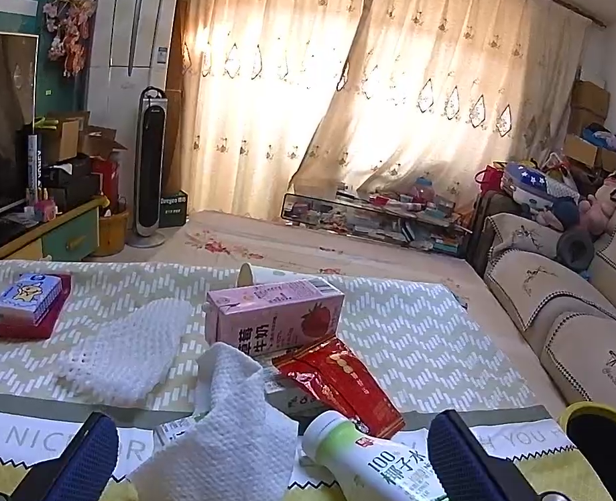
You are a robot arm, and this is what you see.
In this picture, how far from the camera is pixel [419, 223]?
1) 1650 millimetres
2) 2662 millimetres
2)
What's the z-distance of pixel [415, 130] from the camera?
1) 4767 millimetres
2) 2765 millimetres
2)
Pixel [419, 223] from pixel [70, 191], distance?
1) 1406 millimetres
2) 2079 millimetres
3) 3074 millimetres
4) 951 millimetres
2)
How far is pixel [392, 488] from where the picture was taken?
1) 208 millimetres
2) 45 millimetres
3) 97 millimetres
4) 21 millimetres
1)
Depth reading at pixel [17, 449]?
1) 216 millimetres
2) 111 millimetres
1)
